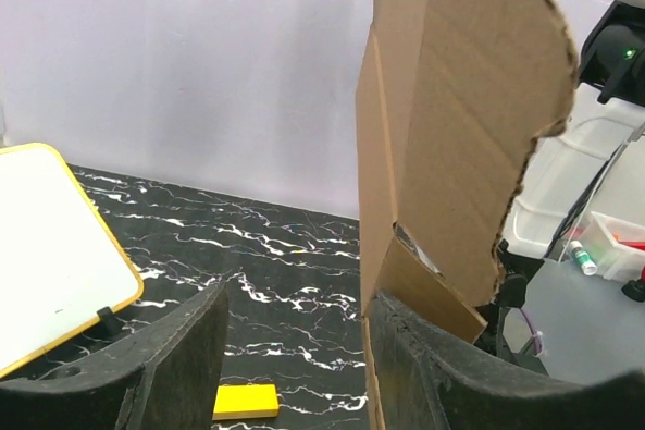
**Could you check if the white framed board at (x=44, y=263) is to the left or right of the little yellow block at (x=239, y=402) in this image?
Options: right | left**
left

**If the little yellow block at (x=239, y=402) were slid to the white framed board at (x=44, y=263), which way would it move in the image, down or up?
Options: down | up**
up

**Is 8 centimetres of forward travel enough to carry the fingertips beyond the point where they line up with the white framed board at (x=44, y=263)?
Options: No | Yes**
No

**Would the gripper's fingertips be past the little yellow block at (x=239, y=402) after a 4 centimetres push forward?
Options: Yes | No**
No

